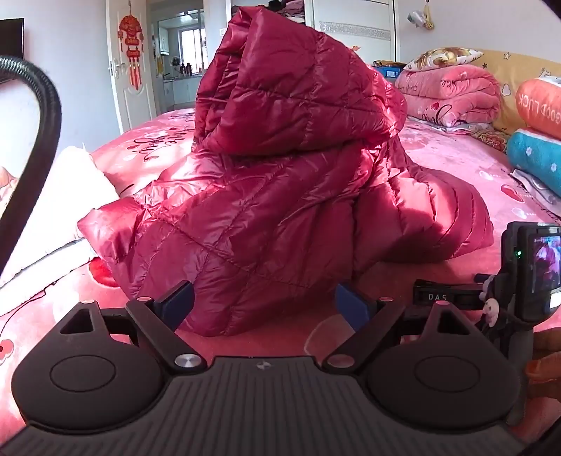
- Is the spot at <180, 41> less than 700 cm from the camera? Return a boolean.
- True
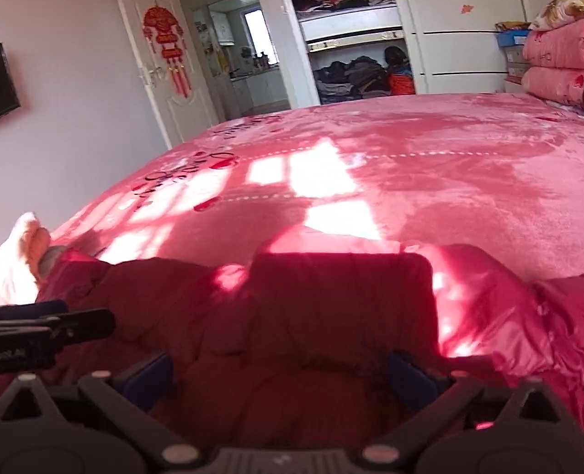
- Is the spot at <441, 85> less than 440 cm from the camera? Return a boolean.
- True
